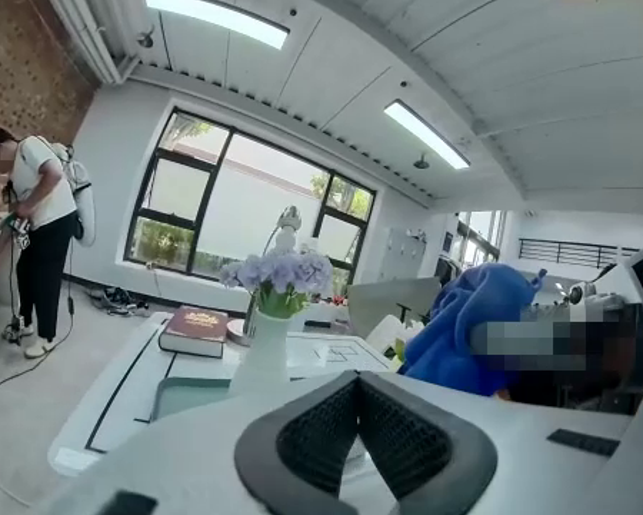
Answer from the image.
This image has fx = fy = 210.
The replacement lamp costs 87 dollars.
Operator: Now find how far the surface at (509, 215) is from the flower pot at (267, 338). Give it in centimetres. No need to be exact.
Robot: 626 centimeters
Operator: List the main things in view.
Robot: flowers in a vase, book, tray, blue cloth, table, windows, person
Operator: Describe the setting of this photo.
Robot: indoor room with large windows
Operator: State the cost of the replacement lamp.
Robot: 87 dollars
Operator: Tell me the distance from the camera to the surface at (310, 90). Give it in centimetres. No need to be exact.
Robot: 213 centimeters
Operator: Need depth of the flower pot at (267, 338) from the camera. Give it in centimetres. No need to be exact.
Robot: 32 centimeters
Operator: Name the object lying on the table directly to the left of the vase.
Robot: dark red book
